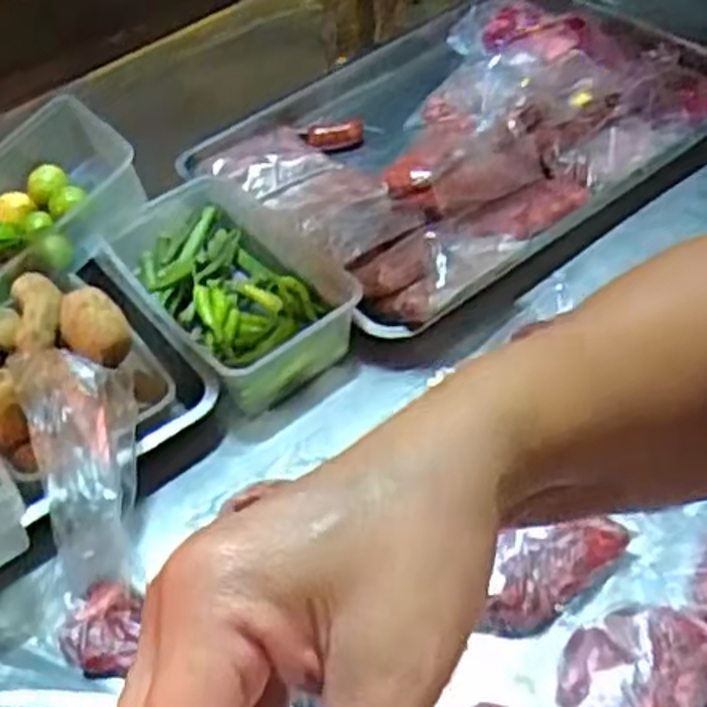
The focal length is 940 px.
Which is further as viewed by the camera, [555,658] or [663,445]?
[555,658]

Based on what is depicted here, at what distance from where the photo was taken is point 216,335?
872 millimetres

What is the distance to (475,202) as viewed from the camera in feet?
3.123

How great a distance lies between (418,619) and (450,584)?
1.2 centimetres

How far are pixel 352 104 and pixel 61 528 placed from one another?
2.126 feet

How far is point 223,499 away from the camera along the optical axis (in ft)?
2.567

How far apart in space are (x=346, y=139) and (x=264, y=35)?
1486 millimetres

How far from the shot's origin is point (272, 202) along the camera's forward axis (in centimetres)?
99.0

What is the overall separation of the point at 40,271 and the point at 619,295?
652 millimetres

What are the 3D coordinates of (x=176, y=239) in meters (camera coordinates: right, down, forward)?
(-0.180, -0.116, 0.939)

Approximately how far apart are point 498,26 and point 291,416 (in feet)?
2.011

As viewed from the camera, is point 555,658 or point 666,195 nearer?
point 555,658

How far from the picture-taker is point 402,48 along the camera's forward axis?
1156mm

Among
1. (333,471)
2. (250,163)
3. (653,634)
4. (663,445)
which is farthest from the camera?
(250,163)

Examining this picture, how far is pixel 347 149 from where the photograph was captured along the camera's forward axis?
3.524 feet

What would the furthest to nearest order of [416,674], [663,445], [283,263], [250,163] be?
[250,163] → [283,263] → [663,445] → [416,674]

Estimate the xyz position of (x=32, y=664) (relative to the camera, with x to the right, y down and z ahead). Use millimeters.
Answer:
(-239, 231, 704)

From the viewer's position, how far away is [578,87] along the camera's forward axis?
40.85 inches

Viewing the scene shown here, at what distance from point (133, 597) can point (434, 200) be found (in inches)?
18.92

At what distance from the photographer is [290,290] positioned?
0.907 m

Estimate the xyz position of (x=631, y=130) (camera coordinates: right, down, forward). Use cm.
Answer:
(29.0, -23.6, 100.6)

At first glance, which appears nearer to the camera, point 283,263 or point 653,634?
point 653,634

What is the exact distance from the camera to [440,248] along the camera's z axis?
0.838 meters
